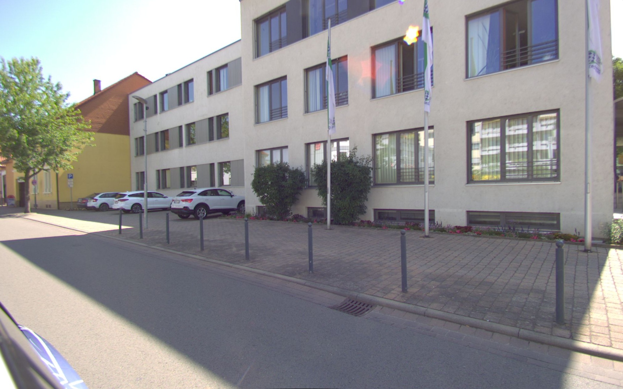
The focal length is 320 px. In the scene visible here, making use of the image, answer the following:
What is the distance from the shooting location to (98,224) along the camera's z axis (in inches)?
646

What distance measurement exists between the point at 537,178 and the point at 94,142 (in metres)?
33.9

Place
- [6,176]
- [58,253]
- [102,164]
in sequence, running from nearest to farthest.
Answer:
[58,253]
[102,164]
[6,176]

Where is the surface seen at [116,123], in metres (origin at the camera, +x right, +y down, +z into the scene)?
(-18.55, -6.60, 31.48)

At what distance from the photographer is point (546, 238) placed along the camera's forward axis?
8.04 m

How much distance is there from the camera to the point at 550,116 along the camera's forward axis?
9222mm

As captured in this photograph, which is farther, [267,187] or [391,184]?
[267,187]

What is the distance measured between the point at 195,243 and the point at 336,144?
733cm

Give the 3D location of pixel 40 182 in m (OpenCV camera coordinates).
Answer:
(-26.05, -0.99, 31.72)

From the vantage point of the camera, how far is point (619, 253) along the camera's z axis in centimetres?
652

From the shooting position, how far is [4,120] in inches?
865

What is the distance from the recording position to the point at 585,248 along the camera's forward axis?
273 inches

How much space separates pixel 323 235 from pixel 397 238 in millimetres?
2337

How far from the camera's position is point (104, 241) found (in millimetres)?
10720

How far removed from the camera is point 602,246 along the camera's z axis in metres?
7.07

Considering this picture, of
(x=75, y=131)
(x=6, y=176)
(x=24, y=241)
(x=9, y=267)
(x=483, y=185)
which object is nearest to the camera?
(x=9, y=267)

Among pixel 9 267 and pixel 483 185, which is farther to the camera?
pixel 483 185

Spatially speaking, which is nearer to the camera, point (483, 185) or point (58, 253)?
point (58, 253)

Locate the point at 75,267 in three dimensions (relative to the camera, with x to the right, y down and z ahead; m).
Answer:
(-4.82, 1.50, 6.76)

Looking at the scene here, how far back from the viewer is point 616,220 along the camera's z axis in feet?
26.4

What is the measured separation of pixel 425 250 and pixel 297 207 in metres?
8.07

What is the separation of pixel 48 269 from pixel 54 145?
2245 centimetres

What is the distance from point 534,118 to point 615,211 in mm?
3049
